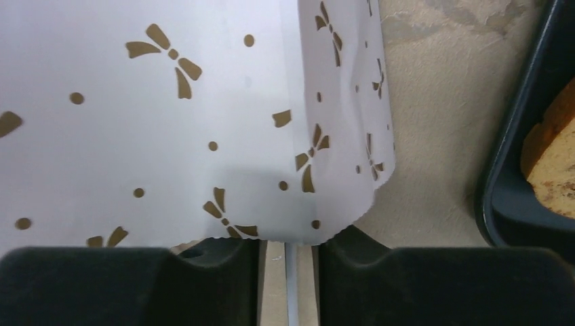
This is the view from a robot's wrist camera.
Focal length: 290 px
how far is the tan slice seen at <548, 154> off the gripper centerline, left or right, in m? Answer: 0.110 m right to line up with the tan slice seen at <548, 154>.
State the lateral offset of the paper seen at <196, 127> with respect to the gripper tips. I need it in m. Answer: Should be 0.026 m left.
